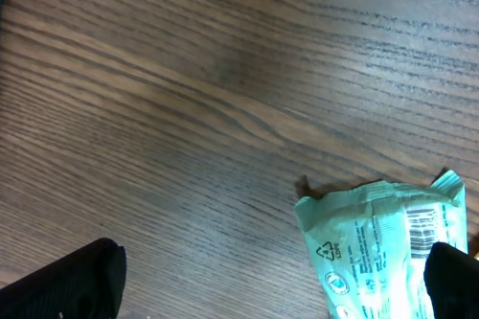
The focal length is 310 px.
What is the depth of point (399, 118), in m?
0.151
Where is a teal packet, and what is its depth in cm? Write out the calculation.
Position in the image: (374, 226)
Edges: (312, 263), (466, 240)
Apparent size = √((466 − 312)² + (263 − 240)²) = 156 px
Real size ≈ 7.3 cm
Depth = focal length × real size / apparent size = 310 × 7.3 / 156 = 14.5 cm
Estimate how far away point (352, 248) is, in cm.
14.7
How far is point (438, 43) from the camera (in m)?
0.140
